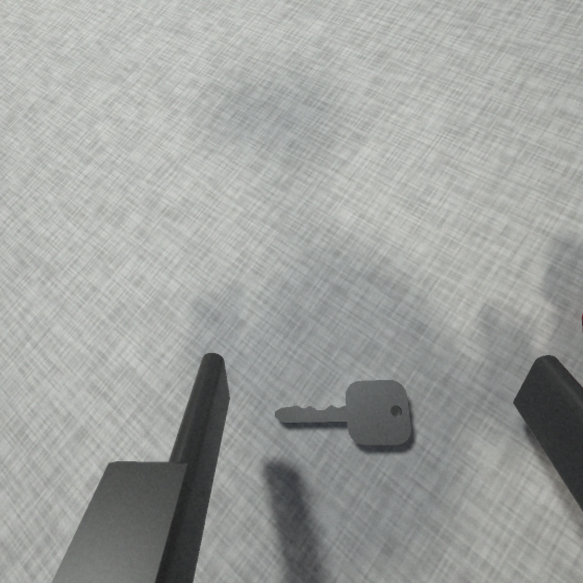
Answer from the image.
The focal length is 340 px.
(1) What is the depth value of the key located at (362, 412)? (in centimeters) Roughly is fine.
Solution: 13 centimeters
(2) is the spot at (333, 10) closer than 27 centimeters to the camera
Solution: Yes
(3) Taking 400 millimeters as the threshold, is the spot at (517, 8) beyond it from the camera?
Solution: No
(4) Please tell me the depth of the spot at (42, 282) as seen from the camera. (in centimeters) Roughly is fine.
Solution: 17 centimeters
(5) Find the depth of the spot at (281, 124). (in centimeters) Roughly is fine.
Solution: 18 centimeters
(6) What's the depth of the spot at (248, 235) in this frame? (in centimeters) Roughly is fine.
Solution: 16 centimeters
